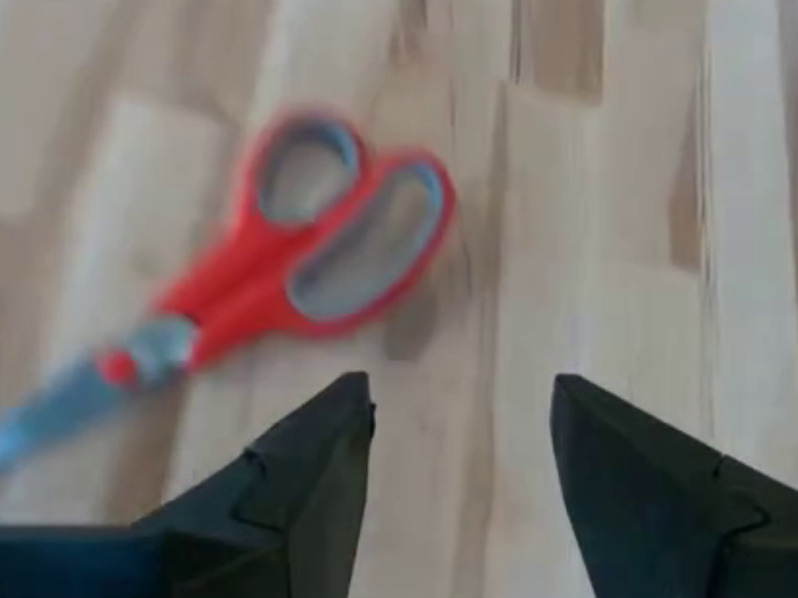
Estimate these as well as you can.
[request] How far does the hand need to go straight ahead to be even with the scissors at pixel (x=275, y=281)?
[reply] Approximately 87 millimeters
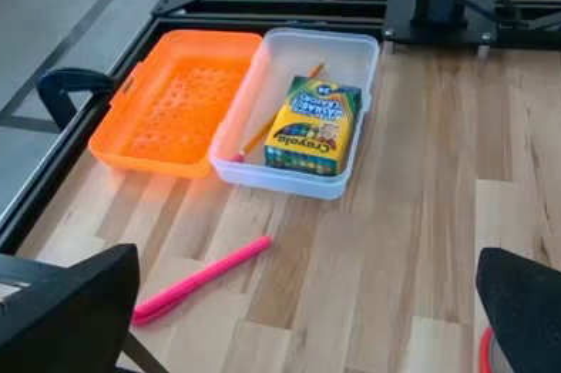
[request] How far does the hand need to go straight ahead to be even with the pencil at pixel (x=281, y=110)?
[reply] Approximately 369 millimeters
